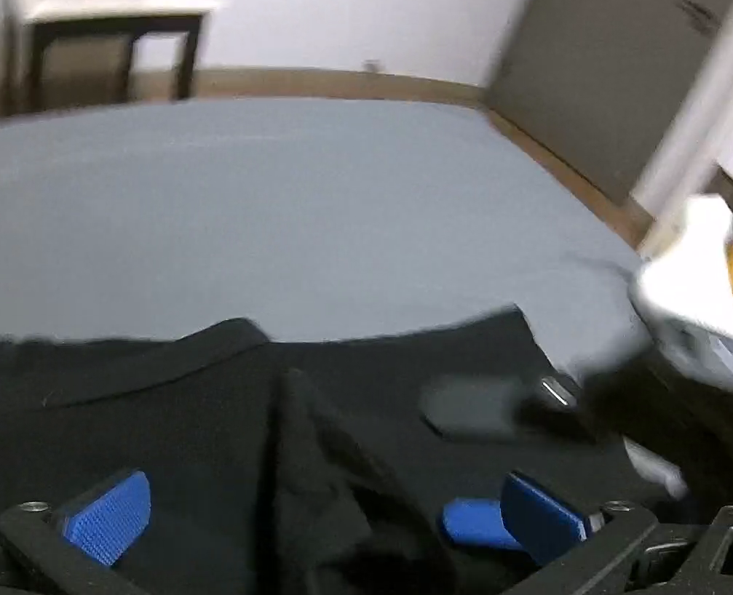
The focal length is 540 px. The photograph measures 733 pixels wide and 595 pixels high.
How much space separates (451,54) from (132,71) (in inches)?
51.53

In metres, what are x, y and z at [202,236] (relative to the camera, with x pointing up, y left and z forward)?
(0.036, 0.094, 0.308)

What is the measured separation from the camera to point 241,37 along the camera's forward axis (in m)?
1.53

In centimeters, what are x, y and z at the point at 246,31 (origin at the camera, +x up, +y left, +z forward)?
(82.9, 35.2, 152.9)

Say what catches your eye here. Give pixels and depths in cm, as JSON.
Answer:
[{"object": "chair", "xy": [107, 13], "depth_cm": 82.9}]

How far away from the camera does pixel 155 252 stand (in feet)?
0.94

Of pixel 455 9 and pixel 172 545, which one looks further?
pixel 455 9

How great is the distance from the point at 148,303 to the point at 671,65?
2212mm

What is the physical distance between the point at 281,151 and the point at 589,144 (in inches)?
81.49

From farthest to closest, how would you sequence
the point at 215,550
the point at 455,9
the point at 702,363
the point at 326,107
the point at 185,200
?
the point at 455,9, the point at 326,107, the point at 185,200, the point at 215,550, the point at 702,363

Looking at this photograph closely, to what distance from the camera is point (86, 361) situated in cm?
21.3

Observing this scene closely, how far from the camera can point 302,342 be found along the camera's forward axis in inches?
10.74

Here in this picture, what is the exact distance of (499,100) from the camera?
2372 millimetres

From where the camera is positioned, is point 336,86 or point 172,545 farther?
point 336,86

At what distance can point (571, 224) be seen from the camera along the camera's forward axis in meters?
0.52

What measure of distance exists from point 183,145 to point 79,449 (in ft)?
0.86

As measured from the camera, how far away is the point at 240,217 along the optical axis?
1.093 ft

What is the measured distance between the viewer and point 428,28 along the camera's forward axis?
193.9 cm
